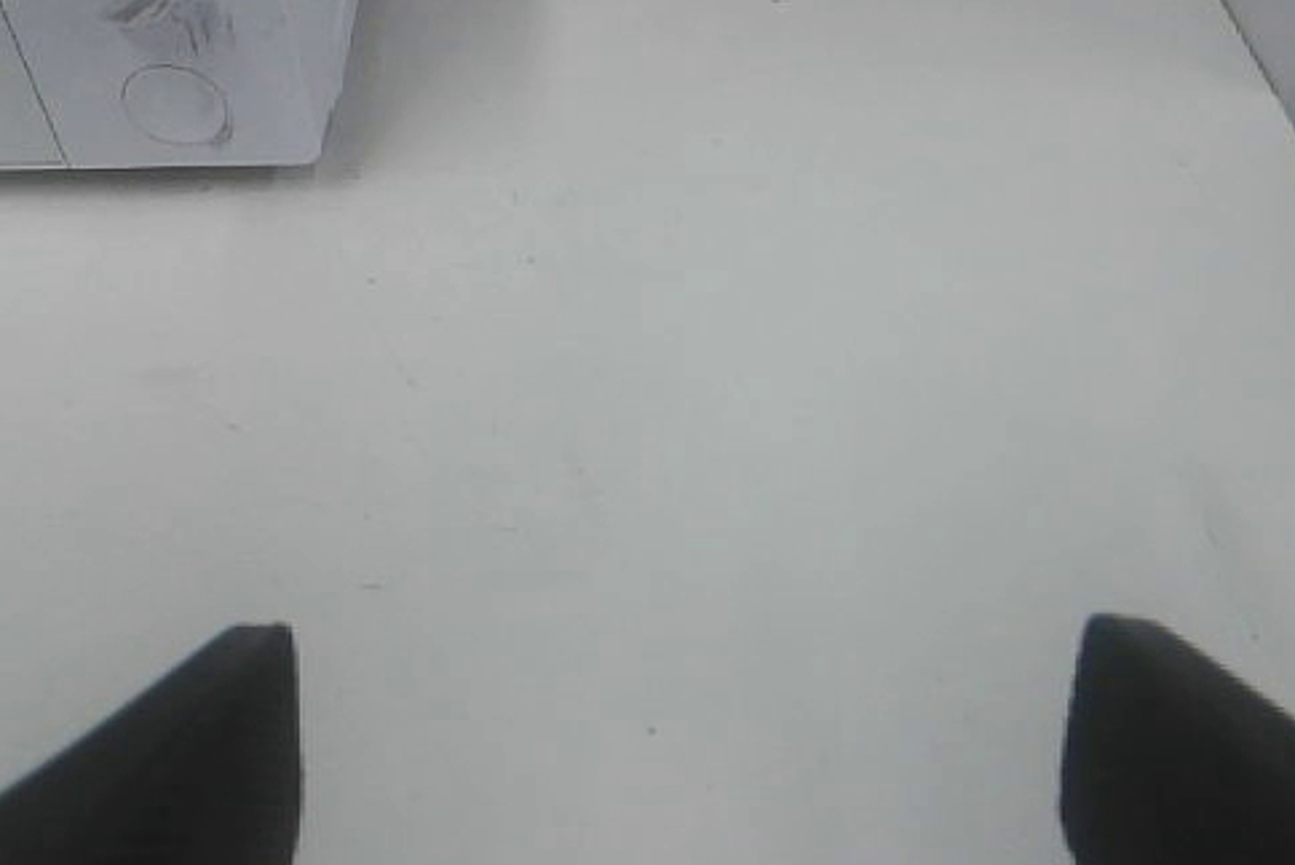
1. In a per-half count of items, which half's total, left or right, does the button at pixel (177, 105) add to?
left
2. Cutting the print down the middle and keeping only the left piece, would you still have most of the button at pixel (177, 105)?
yes
